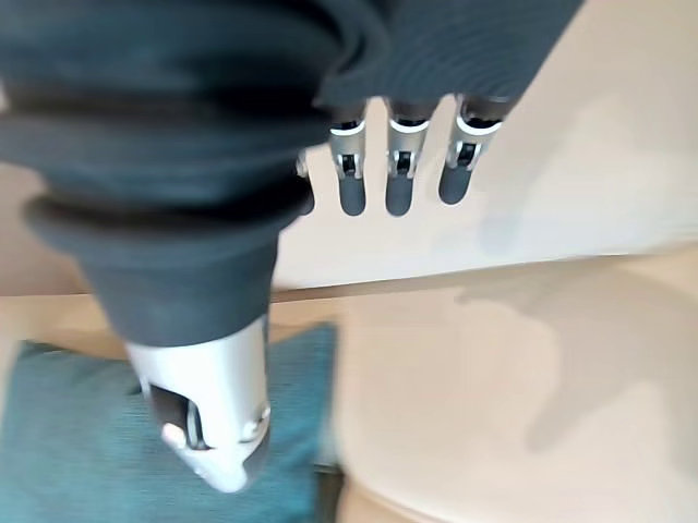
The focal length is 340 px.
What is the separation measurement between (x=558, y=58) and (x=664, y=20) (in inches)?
1.59

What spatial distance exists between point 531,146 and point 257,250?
0.187 m

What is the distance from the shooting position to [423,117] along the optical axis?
134 mm

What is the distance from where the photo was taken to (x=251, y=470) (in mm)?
109

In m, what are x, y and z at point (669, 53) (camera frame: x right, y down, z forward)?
(0.143, -0.097, 0.144)

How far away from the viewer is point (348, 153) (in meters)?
0.156

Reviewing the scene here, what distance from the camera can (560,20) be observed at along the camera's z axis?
0.061 metres

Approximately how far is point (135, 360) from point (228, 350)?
0.020 m

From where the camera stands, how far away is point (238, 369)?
3.18 inches

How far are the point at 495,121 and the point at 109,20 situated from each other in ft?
0.385

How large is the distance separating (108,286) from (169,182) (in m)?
0.024

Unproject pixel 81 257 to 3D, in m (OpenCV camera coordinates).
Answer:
(-0.039, -0.003, 0.052)

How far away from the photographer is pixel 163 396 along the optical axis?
7.9 cm

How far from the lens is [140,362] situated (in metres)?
0.074

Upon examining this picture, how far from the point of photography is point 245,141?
0.047 m

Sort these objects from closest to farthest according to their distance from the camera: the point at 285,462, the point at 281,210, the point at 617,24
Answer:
the point at 281,210
the point at 617,24
the point at 285,462

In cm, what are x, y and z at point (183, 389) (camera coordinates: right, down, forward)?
(-3.4, 2.4, 7.6)

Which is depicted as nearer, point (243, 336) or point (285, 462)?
point (243, 336)

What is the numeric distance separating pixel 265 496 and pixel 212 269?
0.368 metres

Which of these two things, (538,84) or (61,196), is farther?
(538,84)

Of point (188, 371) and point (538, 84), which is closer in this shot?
point (188, 371)

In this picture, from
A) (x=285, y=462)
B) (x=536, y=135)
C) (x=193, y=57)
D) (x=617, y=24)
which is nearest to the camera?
(x=193, y=57)

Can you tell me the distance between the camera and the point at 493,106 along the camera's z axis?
9.7 cm
